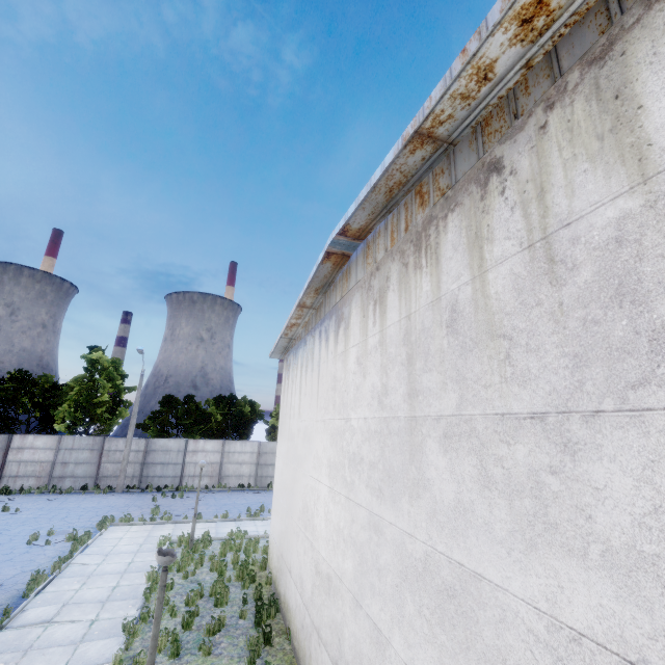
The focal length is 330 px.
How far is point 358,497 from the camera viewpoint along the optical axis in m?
5.46

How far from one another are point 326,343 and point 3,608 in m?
11.5

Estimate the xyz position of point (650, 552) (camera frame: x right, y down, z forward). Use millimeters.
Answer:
(1750, 1208, 1827)

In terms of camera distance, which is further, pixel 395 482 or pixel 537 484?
pixel 395 482

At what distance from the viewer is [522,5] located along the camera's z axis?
2.60 m

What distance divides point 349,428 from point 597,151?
17.0 feet

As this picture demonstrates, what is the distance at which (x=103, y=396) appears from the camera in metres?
26.4

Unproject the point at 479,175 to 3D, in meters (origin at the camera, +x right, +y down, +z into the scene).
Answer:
(1.59, -1.70, 3.59)

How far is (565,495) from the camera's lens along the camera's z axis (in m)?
2.30

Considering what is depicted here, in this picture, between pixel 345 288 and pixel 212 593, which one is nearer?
pixel 345 288

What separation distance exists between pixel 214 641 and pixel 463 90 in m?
11.8

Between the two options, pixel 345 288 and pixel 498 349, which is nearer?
pixel 498 349

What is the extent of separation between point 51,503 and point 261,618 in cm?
1921

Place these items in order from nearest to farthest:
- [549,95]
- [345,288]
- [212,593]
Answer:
[549,95] < [345,288] < [212,593]

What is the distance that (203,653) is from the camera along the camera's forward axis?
300 inches

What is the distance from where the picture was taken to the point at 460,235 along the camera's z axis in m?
3.77

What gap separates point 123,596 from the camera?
9984mm

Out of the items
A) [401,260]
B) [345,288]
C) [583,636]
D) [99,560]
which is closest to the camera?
[583,636]

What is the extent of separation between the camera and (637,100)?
85.7 inches

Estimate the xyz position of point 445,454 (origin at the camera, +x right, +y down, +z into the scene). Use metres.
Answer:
(1.21, 1.31, 3.56)

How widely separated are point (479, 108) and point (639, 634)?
438 centimetres

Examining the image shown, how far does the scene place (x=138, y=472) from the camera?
83.6 ft

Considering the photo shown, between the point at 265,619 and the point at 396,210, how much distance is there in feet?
34.9
